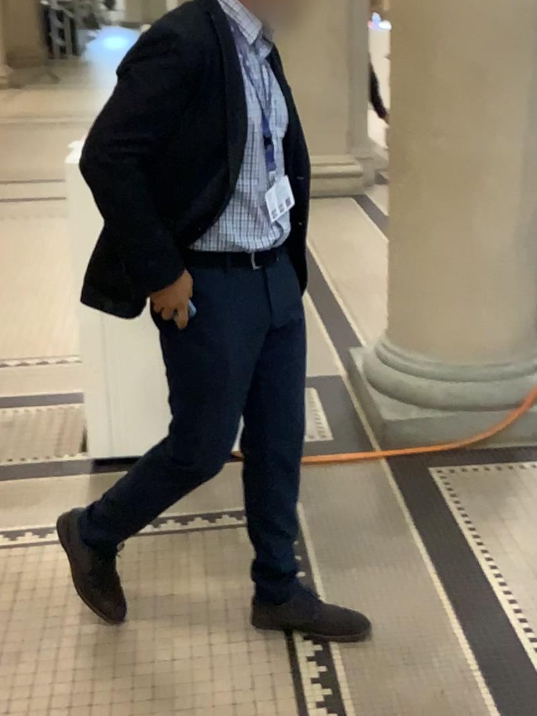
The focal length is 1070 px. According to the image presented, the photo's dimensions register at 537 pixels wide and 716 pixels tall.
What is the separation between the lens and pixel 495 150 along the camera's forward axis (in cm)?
333

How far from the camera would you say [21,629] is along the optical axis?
2.68 metres

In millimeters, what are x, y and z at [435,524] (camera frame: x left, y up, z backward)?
(-480, -475, -3092)

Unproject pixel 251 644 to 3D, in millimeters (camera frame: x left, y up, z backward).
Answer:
(40, -673, -2586)

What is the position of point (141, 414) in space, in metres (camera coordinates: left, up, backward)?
(0.38, -0.17, -3.26)

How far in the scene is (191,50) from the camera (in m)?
2.07

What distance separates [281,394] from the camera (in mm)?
2470

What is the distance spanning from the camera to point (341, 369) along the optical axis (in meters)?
3.97

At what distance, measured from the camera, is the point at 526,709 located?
7.62ft

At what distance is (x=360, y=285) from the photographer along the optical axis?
490 centimetres

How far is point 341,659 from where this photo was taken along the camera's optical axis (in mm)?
2503

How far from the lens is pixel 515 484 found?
130 inches

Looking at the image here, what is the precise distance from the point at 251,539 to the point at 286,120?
1.00m

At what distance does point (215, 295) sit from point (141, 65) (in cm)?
51
